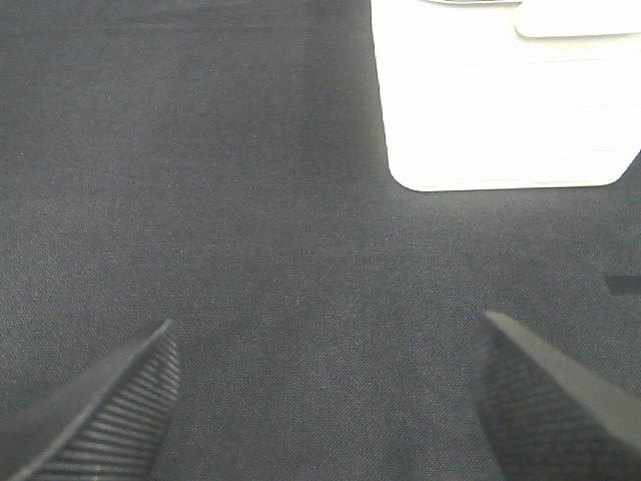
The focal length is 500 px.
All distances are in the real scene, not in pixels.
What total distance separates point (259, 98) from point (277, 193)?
152 mm

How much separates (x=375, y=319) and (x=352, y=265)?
54 millimetres

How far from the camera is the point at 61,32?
26.95 inches

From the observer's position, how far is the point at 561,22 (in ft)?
1.025

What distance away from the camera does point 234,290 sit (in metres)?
0.415

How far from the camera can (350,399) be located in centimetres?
35.4

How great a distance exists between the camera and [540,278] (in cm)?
40.8

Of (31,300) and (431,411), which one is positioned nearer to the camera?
(431,411)

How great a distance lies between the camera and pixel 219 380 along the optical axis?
1.203 feet

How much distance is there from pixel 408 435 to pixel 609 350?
16.2 centimetres

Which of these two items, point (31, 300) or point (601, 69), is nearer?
point (601, 69)

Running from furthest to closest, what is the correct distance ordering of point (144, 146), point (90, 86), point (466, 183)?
1. point (90, 86)
2. point (144, 146)
3. point (466, 183)

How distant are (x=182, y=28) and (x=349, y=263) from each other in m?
0.443

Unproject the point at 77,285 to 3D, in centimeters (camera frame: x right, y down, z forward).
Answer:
(-20.4, 5.2, 42.5)

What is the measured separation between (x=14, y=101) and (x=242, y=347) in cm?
43.4

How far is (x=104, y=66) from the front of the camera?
63.1 centimetres

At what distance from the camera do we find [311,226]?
1.491ft

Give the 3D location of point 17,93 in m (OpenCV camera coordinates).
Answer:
(-0.360, -0.154, 0.601)

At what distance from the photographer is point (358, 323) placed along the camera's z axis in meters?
0.391

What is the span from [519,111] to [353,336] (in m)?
0.212

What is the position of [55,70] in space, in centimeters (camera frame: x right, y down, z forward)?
(-32.9, -18.9, 62.8)

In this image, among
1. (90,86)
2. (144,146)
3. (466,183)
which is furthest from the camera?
(90,86)

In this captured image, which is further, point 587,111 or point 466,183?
point 466,183
